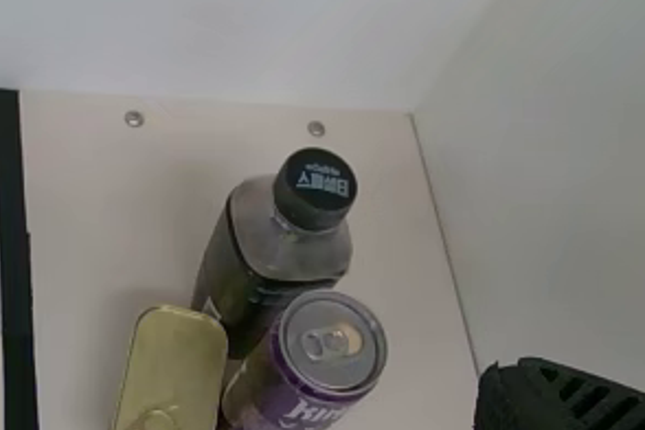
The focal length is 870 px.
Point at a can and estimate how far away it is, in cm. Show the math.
Pixel: (319, 358)
Edges: (251, 355), (335, 422)
Size in the image = sqrt((335 - 251)^2 + (422 - 355)^2) = 107 px
Physical size ≈ 5.2 cm
Distance = focal length * physical size / size in the image = 870 * 5.2 / 107 = 42.3 cm
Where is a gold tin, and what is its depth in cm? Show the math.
Pixel: (167, 406)
Edges: (121, 390), (216, 409)
Size in the image = sqrt((216 - 121)^2 + (409 - 390)^2) = 97 px
Physical size ≈ 5.4 cm
Distance = focal length * physical size / size in the image = 870 * 5.4 / 97 = 48.4 cm
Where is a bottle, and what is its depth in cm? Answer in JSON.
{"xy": [279, 244], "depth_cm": 44.7}
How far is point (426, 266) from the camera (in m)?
0.634
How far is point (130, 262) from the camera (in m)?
0.567
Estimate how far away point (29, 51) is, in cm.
56.9
